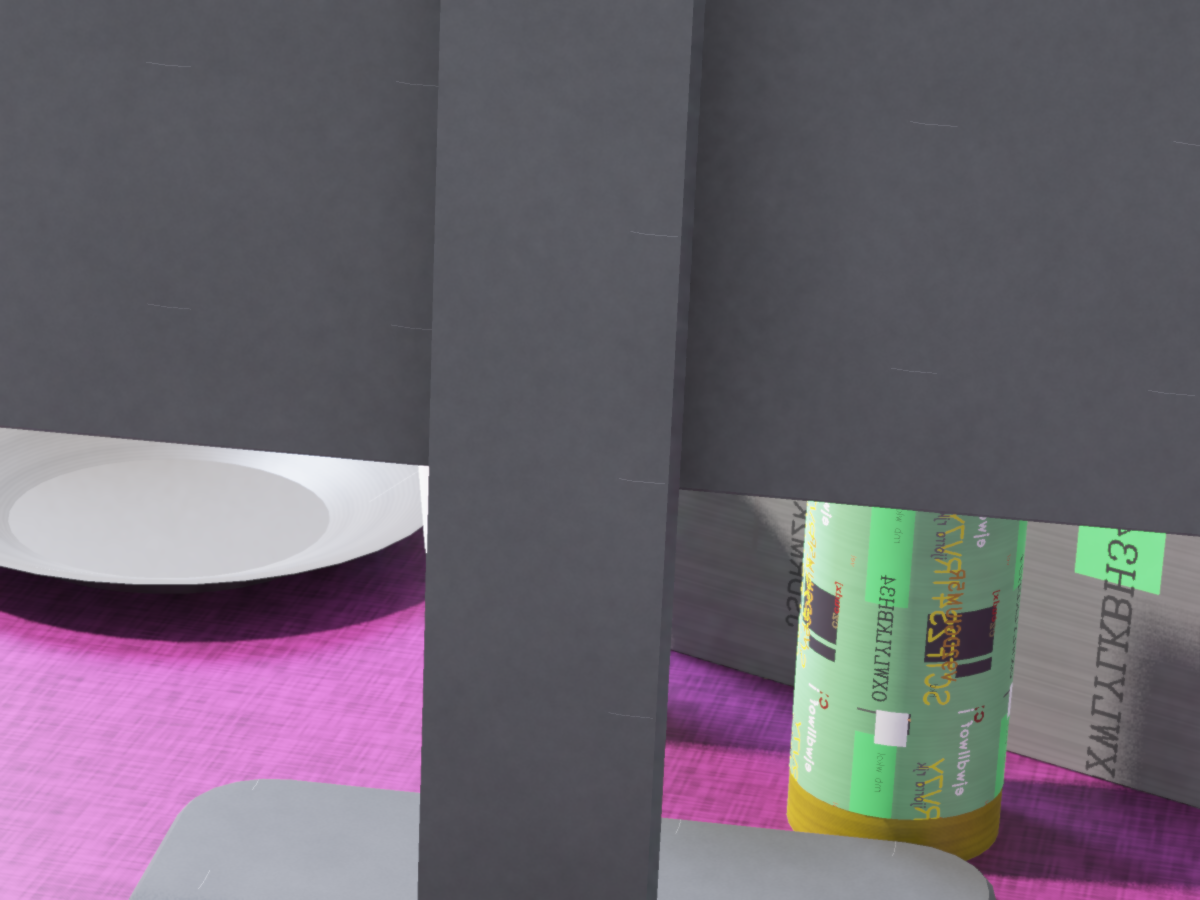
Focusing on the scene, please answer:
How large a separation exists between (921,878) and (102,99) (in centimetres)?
30.0

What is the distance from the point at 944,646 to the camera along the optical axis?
90.7cm

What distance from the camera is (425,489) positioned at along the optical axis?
3.251ft

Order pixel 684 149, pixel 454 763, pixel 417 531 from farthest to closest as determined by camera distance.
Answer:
pixel 417 531 → pixel 454 763 → pixel 684 149

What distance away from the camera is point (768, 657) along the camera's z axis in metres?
1.038

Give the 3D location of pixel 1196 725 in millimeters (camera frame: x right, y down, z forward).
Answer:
(168, 77, 963)

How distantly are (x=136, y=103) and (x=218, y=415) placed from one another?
0.077m

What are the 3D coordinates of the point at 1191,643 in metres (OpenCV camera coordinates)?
(0.165, 0.054, 0.957)

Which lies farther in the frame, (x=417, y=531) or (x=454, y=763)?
(x=417, y=531)

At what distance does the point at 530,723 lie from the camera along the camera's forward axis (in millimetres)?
800

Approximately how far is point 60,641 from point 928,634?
288 millimetres

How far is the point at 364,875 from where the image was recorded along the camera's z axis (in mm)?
892

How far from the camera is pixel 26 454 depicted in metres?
1.166

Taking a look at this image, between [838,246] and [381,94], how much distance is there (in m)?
0.109

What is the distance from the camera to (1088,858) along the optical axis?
940mm

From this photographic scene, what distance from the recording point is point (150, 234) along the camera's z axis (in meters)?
0.799

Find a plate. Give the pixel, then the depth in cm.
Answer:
[190, 512], 113.8 cm
